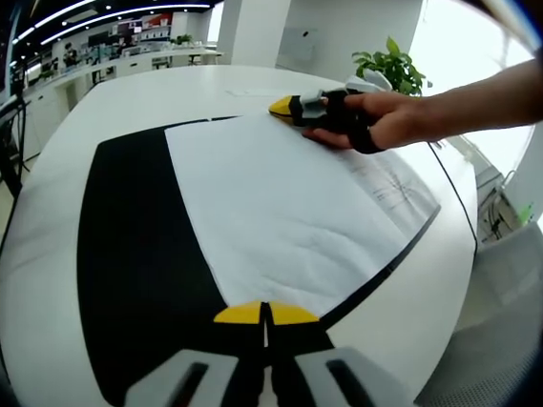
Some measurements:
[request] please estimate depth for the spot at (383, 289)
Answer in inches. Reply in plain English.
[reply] From the lens, the spot at (383, 289) is about 5.8 inches away.
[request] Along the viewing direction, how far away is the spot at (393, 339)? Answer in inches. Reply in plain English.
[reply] The z-distance from the camera to the spot at (393, 339) is 4.4 inches.
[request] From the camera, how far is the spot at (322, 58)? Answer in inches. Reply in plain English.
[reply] The estimated depth of the spot at (322, 58) from the camera is 95.0 inches.
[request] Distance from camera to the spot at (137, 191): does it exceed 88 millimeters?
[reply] yep
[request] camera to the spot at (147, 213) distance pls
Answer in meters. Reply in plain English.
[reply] The spot at (147, 213) is at a depth of 0.152 meters.
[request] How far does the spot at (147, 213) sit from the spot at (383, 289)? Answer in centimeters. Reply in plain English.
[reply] A string stretched from the spot at (383, 289) to the spot at (147, 213) would measure 21.8 centimeters.
